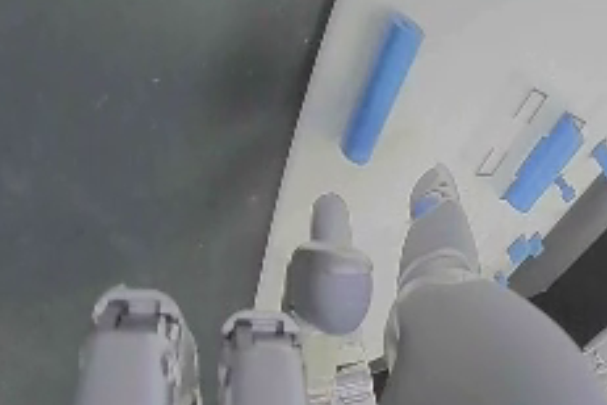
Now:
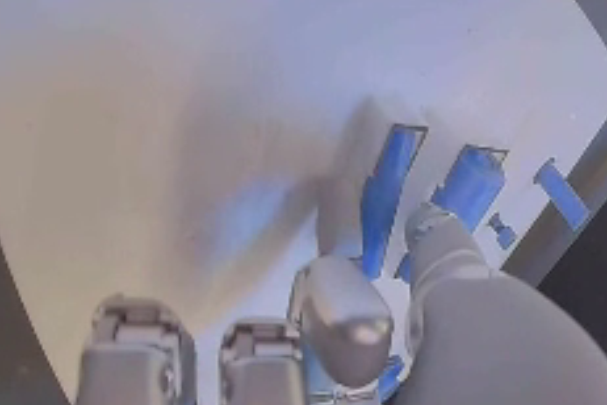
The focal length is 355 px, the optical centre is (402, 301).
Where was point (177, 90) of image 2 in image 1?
[448, 30]
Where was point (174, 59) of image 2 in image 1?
[454, 13]
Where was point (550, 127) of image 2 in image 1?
out of view
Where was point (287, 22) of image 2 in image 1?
[504, 12]
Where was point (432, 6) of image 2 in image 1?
[565, 19]
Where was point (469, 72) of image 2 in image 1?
[572, 62]
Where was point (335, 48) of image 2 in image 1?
[517, 33]
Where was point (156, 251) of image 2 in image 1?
[392, 126]
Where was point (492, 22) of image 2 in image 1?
[591, 33]
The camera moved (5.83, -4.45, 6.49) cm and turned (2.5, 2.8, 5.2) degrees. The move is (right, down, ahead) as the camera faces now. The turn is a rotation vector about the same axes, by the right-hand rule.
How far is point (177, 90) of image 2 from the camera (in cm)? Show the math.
Match in image 1: (448, 30)
Lens distortion: too large to triangulate
Depth ≈ 6.9 cm
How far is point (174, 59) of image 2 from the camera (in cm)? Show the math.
Match in image 1: (454, 13)
Lens distortion: too large to triangulate
Depth ≈ 6.4 cm
